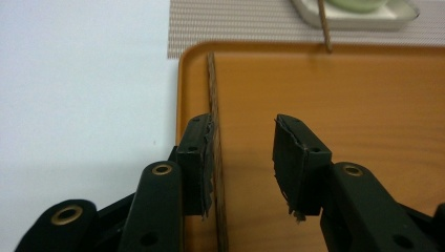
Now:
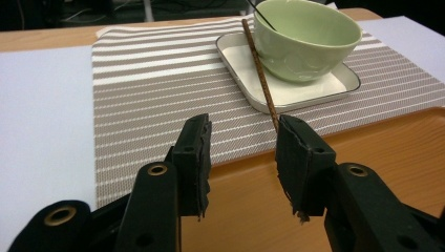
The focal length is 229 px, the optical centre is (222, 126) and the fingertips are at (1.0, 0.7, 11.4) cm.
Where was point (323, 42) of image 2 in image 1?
out of view
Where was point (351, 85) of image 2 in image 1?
[407, 16]
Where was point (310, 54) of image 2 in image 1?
out of view
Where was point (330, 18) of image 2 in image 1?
out of view
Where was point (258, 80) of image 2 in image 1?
[314, 3]
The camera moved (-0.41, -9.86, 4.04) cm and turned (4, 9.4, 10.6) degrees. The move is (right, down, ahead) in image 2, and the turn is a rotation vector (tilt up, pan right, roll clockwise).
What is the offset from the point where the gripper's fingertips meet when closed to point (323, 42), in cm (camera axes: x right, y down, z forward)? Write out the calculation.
Same point in image 1: out of view, so can't triangulate
Depth by eye ≈ 30.0 cm
Right of the camera ≈ 13.4 cm
Down from the camera ≈ -11.1 cm
From the fingertips = (right, down, depth) - fingertips = (13.4, -11.1, 30.0) - (1.0, 0.7, 11.4) = (12.4, -11.8, 18.6) cm
If I closed now, would that point be between the fingertips? no
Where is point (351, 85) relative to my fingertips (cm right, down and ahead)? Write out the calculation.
Same point in image 1: (407, 16)
Lens distortion: small
Without the rotation = (407, 16) rotated by (-4, -9.4, -10.6) degrees = (329, 20)
Parallax in y = 20 - 85 = -65 px
Pixels from centre = 20 - 126 = -106 px
Depth = (focal length · move down - pixels from centre · move ahead) / parallax = (229 · (-9.86) - (-106) · 4.04) / (-65) = (-2257.94 - (-428.24)) / (-65) = -1829.7 / (-65) = 28.1 cm
Right of the camera = (x - centre x) · depth / focal length = (351 - 222) · 28.1 / 229 = 15.8 cm
Down from the camera = (y - centre y) · depth / focal length = (85 - 126) · 28.1 / 229 = -5.0 cm
From the fingertips = (right, down, depth) - fingertips = (15.8, -5.0, 28.1) - (1.0, 0.7, 11.4) = (14.8, -5.7, 16.7) cm
If I closed now, would that point be between the fingertips? no
